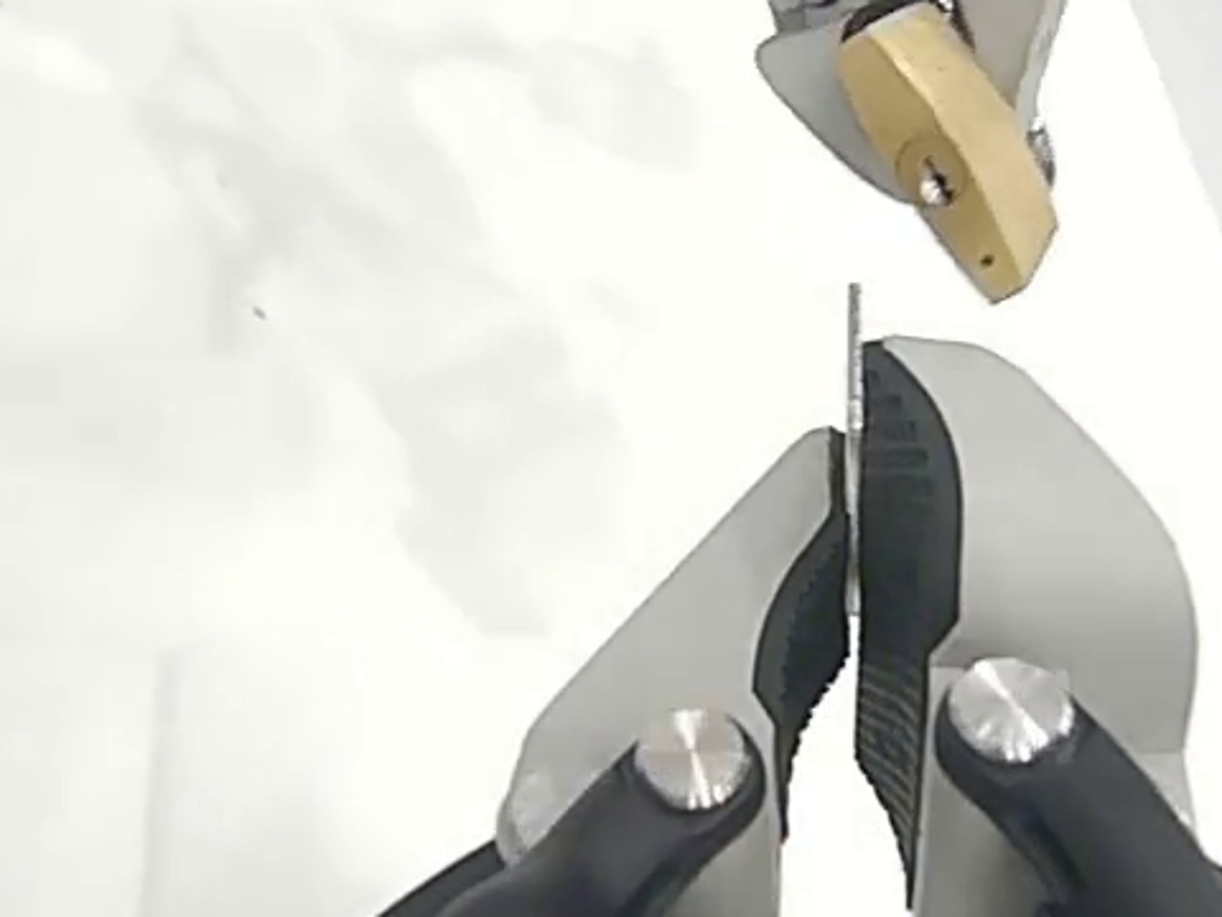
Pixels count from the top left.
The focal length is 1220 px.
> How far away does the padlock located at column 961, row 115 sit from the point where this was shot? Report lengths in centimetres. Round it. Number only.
20
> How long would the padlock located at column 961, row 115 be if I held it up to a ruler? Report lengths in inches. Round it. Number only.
2
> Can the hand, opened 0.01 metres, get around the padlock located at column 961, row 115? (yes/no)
No
